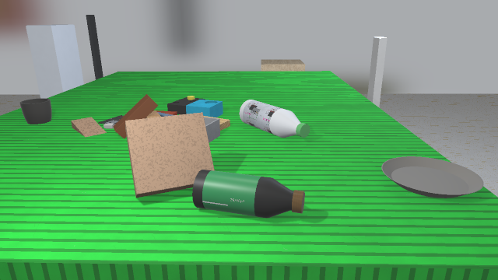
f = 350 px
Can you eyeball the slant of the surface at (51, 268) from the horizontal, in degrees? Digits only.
90
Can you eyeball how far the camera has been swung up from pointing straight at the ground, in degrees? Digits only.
71
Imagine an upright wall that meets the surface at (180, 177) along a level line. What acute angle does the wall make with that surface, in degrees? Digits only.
33
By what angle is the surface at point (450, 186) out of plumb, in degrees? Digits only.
90
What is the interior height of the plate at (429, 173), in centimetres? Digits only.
1.3
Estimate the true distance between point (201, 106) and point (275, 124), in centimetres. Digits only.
26.0
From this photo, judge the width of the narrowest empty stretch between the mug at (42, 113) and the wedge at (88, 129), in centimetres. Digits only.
10.1
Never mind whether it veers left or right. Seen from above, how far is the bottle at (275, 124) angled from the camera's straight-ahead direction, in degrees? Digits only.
35
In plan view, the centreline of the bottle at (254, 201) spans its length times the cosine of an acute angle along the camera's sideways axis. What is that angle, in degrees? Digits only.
17
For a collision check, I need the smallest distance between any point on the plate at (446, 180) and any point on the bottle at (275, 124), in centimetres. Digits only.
18.4
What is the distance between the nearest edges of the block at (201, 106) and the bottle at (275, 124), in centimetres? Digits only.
9.2
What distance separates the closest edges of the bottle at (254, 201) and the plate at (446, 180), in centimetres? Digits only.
16.9
